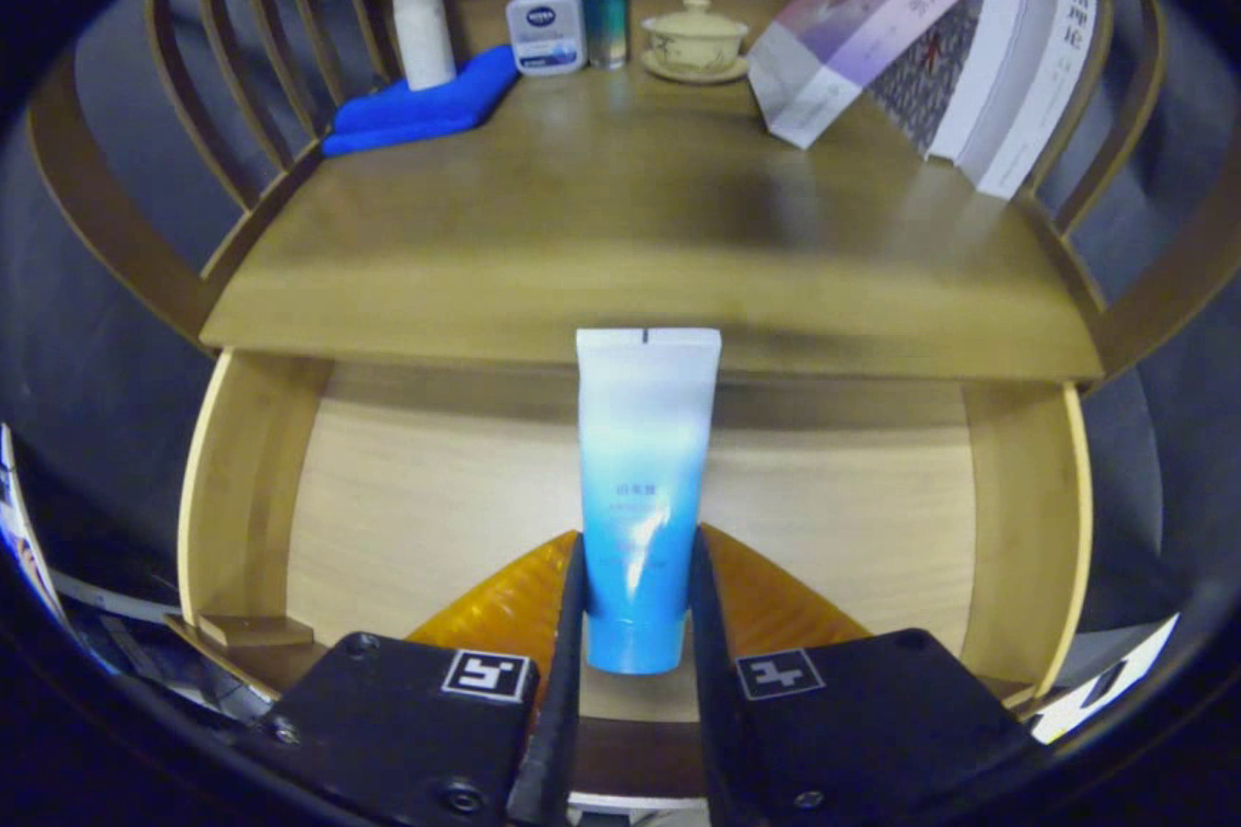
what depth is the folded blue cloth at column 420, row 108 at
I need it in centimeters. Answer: ~25.8 cm
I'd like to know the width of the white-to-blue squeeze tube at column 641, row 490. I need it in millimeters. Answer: ~32 mm
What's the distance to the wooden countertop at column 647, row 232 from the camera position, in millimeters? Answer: ~208 mm
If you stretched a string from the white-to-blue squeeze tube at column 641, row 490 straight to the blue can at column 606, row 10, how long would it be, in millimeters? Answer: ~395 mm
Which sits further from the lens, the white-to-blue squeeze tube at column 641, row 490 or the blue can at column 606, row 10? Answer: the blue can
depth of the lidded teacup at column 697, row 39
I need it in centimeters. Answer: ~25.5 cm
